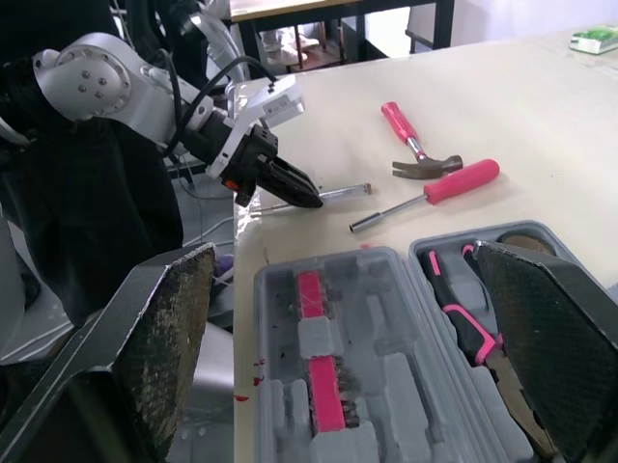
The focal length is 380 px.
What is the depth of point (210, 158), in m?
0.355
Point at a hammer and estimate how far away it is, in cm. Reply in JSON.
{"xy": [428, 168], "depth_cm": 39.3}
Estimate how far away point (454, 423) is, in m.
0.208
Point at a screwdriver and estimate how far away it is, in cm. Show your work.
Location: (484, 171)
Opposite edges: (350, 229), (499, 165)
Span in the image = sqrt((499 - 350)^2 + (229 - 165)^2) = 162 px
Real span: about 16.4 cm
Depth = focal length * real span / span in the image = 380 * 16.4 / 162 = 38.5 cm
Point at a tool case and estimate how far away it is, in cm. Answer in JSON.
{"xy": [428, 407], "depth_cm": 22.1}
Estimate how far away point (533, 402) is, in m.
0.077
